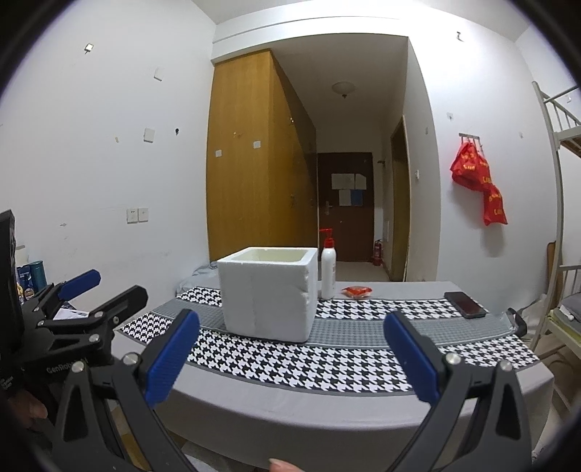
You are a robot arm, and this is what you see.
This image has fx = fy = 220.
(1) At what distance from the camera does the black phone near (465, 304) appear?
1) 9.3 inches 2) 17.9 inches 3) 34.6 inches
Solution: 2
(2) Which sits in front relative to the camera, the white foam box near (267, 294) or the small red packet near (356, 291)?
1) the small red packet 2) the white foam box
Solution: 2
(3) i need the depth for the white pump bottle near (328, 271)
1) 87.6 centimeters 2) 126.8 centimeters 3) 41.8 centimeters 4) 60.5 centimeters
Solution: 4
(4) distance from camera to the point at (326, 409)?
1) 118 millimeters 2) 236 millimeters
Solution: 2
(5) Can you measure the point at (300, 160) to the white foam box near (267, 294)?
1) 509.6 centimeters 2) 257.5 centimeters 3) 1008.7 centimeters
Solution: 2
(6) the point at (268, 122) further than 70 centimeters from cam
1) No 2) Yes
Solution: 2
